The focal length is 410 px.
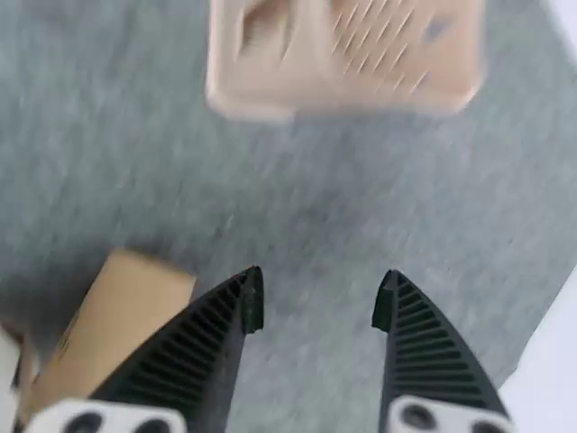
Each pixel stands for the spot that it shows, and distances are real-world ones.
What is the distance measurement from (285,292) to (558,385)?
36.0cm

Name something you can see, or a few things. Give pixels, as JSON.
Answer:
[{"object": "basket", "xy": [343, 54]}]

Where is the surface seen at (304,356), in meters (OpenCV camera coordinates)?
(0.006, 0.117, 0.341)

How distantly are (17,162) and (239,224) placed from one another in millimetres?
138

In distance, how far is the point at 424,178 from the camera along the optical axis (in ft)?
1.21

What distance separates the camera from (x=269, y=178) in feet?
0.99

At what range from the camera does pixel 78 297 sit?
25.7cm

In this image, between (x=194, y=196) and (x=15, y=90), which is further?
(x=194, y=196)

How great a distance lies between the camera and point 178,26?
258 mm

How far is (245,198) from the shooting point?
0.30m

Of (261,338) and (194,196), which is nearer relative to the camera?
(194,196)

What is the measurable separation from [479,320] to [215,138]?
1.103 ft

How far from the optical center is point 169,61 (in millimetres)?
259

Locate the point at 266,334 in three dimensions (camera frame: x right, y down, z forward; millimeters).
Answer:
(-24, 92, 321)

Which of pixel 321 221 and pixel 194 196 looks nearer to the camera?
pixel 194 196

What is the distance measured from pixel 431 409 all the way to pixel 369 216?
10.96 inches

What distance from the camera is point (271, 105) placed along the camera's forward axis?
11.32 inches

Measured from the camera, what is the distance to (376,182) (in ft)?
1.13
